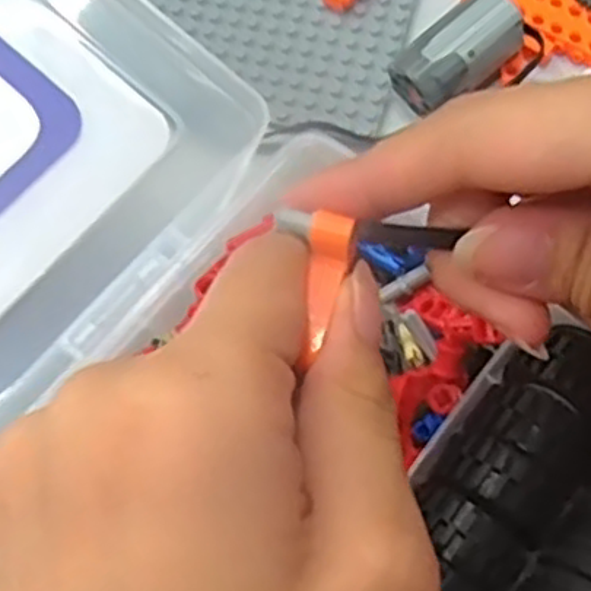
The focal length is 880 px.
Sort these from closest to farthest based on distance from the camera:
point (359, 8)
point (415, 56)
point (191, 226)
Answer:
1. point (191, 226)
2. point (415, 56)
3. point (359, 8)

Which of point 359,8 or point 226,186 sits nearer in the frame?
point 226,186

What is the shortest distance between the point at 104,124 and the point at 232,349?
12.5 centimetres

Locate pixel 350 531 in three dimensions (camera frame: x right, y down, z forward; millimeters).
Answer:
(9, 39, 145)

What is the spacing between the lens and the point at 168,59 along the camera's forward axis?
25.0 cm

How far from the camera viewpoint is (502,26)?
31.6cm

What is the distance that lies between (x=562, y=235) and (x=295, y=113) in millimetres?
176

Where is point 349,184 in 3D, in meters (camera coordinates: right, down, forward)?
(0.011, -0.022, 0.174)

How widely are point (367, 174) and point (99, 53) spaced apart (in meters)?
0.113

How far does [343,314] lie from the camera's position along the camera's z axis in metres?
0.176

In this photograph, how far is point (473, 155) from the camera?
159 millimetres

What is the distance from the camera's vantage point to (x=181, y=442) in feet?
0.441

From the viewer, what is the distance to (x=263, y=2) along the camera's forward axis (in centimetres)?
35.4

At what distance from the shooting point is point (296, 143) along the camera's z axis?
0.240 meters

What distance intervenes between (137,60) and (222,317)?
127mm

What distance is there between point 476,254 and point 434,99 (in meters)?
0.157

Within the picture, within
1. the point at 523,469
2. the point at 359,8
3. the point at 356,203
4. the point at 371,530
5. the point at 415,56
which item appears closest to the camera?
the point at 371,530

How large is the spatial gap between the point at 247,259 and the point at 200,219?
7.4 centimetres

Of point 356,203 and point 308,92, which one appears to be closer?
point 356,203

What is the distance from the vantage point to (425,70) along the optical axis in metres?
0.312

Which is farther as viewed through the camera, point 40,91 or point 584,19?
point 584,19

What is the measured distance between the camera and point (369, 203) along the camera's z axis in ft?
0.569

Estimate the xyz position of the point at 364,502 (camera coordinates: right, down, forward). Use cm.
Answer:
(1.2, 3.5, 14.9)
